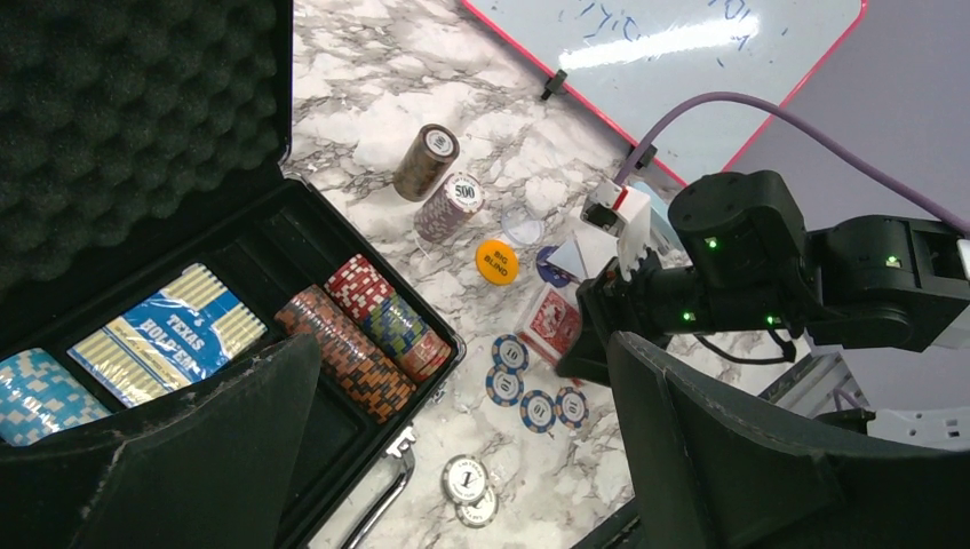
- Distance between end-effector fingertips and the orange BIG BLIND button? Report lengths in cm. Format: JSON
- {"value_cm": 35.9}
